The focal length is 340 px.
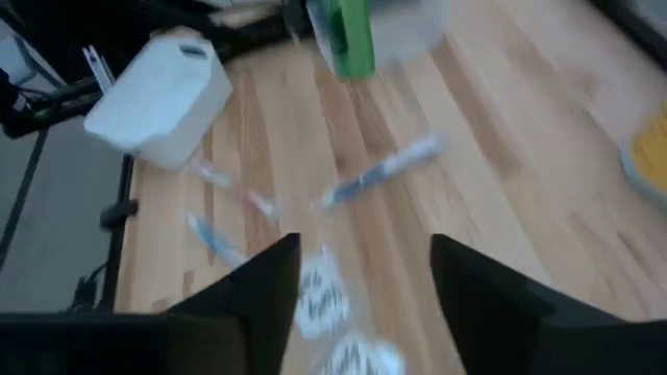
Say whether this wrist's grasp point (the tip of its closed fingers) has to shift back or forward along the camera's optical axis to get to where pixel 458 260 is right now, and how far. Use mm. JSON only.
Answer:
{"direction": "back", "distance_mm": 25}

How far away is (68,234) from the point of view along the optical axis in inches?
61.71

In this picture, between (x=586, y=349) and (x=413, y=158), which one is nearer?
(x=586, y=349)

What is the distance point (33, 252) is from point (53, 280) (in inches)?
9.44

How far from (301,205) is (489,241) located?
0.729ft

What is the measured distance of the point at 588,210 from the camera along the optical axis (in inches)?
13.63

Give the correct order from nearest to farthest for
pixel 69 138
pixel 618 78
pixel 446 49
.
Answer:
pixel 618 78 < pixel 446 49 < pixel 69 138

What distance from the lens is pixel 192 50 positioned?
546 millimetres

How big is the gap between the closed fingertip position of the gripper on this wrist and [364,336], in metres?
0.255

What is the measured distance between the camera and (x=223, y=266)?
41.6 centimetres

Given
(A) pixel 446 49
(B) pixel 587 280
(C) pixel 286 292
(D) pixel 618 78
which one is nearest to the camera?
(C) pixel 286 292

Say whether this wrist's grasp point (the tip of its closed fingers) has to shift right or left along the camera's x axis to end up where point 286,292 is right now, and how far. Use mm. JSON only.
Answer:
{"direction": "left", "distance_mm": 23}

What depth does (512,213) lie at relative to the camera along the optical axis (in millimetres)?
364

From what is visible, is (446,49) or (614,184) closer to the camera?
(614,184)

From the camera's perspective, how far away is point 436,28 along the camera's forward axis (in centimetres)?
48.4

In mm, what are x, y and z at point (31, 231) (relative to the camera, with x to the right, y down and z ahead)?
(-1488, 209, 1640)

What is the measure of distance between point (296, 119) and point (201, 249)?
0.227m

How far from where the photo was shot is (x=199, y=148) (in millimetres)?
525

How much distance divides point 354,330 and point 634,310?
25.2 cm

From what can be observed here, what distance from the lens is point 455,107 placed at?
1.466 feet

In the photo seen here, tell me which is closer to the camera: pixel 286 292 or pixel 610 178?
pixel 286 292

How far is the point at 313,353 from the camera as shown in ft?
1.121

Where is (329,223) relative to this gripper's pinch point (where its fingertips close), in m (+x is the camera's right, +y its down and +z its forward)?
(-0.016, 0.023, 0.301)

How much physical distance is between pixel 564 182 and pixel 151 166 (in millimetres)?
567

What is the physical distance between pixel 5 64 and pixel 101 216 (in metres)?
0.822

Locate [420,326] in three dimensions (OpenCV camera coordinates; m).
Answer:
(0.085, 0.136, 0.333)

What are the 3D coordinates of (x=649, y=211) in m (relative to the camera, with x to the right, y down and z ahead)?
(0.313, 0.023, 0.332)
